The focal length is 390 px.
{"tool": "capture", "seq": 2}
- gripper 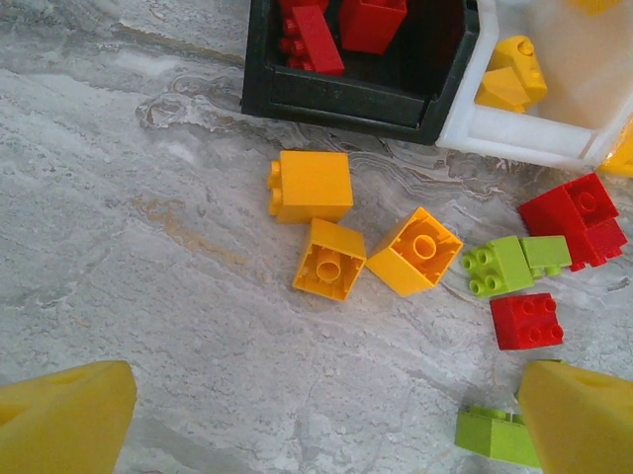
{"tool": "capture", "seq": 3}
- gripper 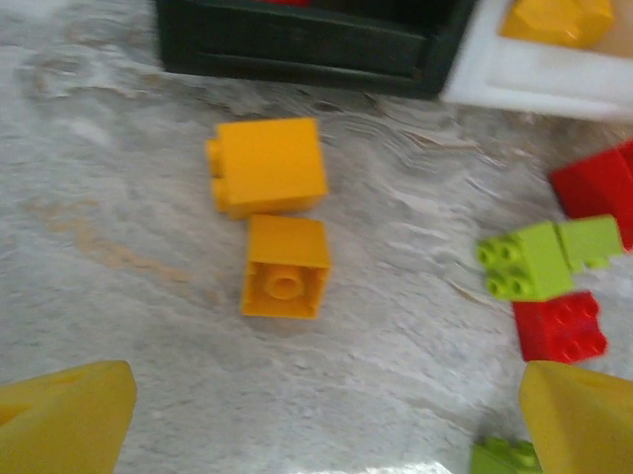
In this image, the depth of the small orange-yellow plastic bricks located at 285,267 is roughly 152 millimetres.
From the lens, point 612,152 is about 175 millimetres away.
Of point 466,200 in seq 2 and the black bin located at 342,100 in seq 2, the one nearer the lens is the black bin located at 342,100 in seq 2.
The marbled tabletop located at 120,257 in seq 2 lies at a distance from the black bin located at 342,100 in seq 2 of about 149 millimetres.
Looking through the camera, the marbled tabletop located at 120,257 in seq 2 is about 204 millimetres away.
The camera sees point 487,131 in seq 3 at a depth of 210 millimetres.
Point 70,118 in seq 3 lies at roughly 164 millimetres from the camera.
